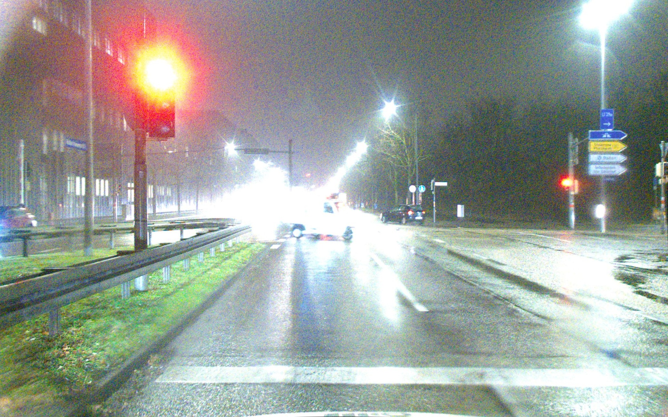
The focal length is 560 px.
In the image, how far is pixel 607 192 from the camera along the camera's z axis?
50.1 m

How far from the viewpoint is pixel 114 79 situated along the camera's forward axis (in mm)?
64748

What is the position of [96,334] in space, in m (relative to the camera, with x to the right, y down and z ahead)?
(-2.34, 1.19, 5.42)

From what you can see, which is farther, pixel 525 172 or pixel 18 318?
pixel 525 172

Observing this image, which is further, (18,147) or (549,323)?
(18,147)

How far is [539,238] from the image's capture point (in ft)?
74.2

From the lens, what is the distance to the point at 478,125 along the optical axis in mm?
69740

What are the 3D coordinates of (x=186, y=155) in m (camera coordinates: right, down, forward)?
(-12.27, -3.83, 45.17)

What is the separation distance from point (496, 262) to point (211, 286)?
8349 millimetres

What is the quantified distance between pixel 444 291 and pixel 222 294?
12.9 ft

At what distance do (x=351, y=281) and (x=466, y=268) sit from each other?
12.3 feet

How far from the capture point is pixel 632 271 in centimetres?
1339

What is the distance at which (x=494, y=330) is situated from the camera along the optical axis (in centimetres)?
706

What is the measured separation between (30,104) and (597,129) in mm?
42272

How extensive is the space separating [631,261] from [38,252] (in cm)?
1508

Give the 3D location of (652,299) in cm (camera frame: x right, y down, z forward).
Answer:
(515, 148, 925)

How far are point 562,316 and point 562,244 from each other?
44.4 feet

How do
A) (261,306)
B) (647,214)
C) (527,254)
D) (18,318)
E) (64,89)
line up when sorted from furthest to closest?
(64,89)
(647,214)
(527,254)
(261,306)
(18,318)

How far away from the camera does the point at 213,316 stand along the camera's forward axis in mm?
7718

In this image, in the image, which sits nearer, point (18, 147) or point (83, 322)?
point (83, 322)

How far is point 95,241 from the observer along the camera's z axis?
1309 centimetres

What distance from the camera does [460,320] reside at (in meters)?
7.70

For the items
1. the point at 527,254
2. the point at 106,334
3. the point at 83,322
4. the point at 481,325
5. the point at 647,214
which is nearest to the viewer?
the point at 106,334
